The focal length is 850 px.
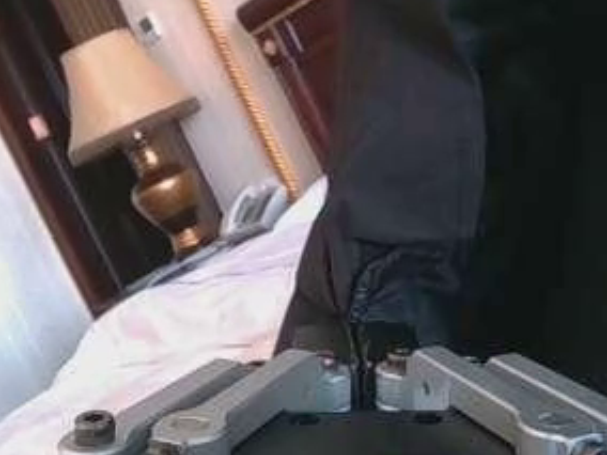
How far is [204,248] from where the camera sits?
2613 millimetres

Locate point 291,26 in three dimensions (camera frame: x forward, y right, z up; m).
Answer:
(2.266, -0.032, 0.552)

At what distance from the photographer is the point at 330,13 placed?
2170 millimetres

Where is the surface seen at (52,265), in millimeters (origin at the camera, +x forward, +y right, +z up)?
(3775, -1117, -165)

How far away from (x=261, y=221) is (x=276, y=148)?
1.040ft

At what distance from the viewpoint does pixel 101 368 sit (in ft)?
5.339

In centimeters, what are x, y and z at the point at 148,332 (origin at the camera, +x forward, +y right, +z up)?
(147.2, -26.6, -17.7)

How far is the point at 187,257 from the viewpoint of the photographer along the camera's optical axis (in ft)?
8.519

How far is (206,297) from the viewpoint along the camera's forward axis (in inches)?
52.63

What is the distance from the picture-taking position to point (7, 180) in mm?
3709

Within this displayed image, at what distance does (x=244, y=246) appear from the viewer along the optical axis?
174.3 centimetres

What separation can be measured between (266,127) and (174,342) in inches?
51.47

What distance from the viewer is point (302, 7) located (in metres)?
2.216

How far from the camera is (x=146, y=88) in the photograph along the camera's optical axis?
8.212 feet
